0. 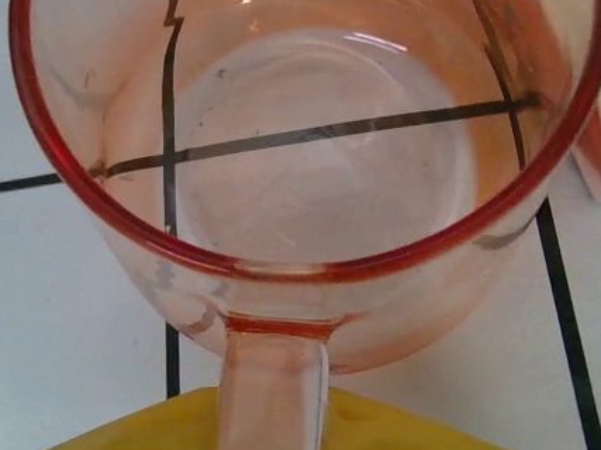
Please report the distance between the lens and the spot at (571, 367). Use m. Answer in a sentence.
In camera coordinates, the spot at (571, 367) has a depth of 0.134 m.
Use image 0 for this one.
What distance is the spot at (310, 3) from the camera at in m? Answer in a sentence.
Seen from the camera, the spot at (310, 3) lies at a depth of 0.157 m.
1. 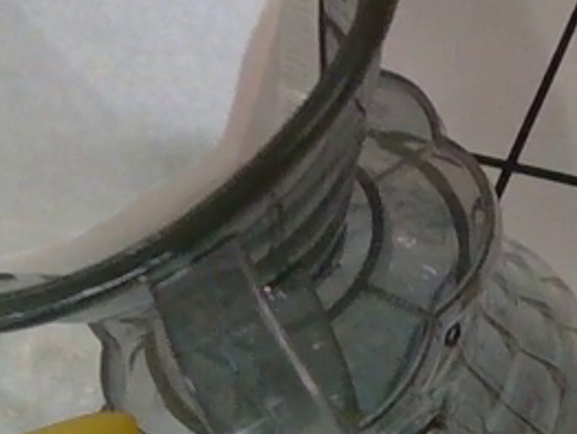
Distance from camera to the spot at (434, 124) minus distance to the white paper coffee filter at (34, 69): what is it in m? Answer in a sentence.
Behind the white paper coffee filter at (34, 69), at a greater camera distance, sits the spot at (434, 124), by 0.035 m.
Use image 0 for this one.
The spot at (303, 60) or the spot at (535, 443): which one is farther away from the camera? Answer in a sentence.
Between the spot at (303, 60) and the spot at (535, 443), the greater distance from the camera belongs to the spot at (303, 60).
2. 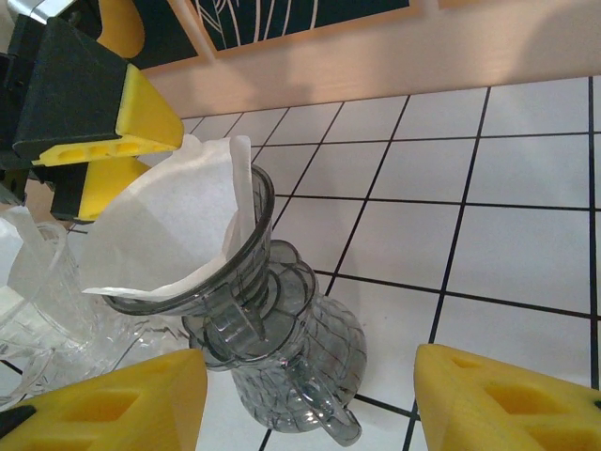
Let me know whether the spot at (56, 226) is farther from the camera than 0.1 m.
Yes
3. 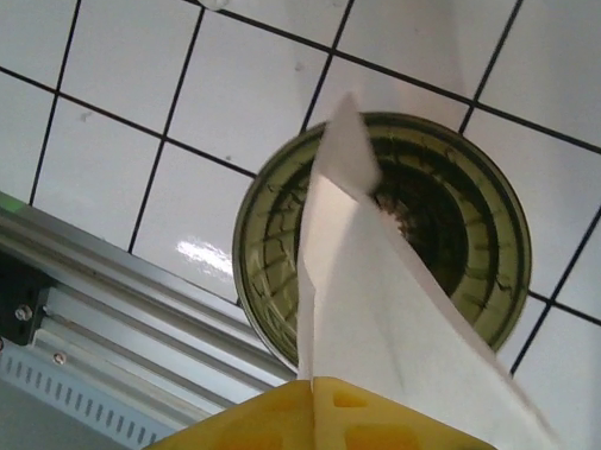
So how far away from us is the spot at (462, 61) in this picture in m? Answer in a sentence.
In camera coordinates, the spot at (462, 61) has a depth of 0.301 m.
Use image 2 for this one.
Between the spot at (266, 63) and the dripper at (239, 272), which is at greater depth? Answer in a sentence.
Depth comparison of the spot at (266, 63) and the dripper at (239, 272): the farther is the spot at (266, 63).
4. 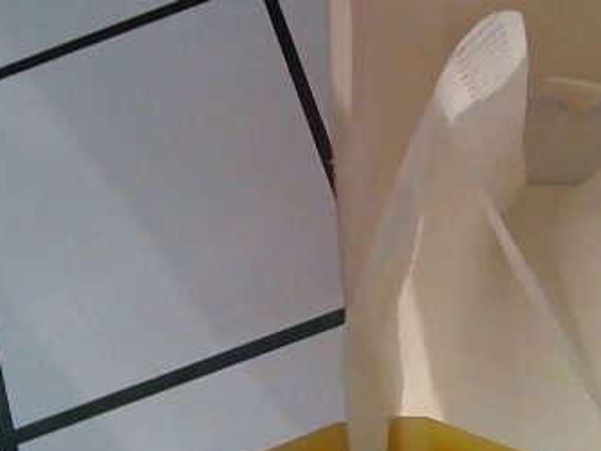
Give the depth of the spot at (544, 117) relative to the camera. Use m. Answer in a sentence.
From where the picture was taken, the spot at (544, 117) is about 0.173 m away.
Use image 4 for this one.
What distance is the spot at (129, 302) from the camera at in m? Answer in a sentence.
The range from the camera to the spot at (129, 302) is 0.190 m.
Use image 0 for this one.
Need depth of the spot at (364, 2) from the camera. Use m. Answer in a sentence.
The depth at the spot at (364, 2) is 0.155 m.
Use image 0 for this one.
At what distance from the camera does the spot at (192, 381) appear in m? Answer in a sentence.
The distance between the lens and the spot at (192, 381) is 0.148 m.
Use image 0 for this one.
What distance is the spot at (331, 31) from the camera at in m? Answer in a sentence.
The spot at (331, 31) has a depth from the camera of 0.163 m.
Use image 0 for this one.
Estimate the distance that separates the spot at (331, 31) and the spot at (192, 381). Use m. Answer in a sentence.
Measured point to point, the spot at (331, 31) and the spot at (192, 381) are 0.107 m apart.
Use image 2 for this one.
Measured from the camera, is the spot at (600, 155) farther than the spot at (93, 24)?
Yes
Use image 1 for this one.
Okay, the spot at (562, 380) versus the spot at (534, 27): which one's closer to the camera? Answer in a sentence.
Of the spot at (534, 27) and the spot at (562, 380), the one nearer the lens is the spot at (562, 380).
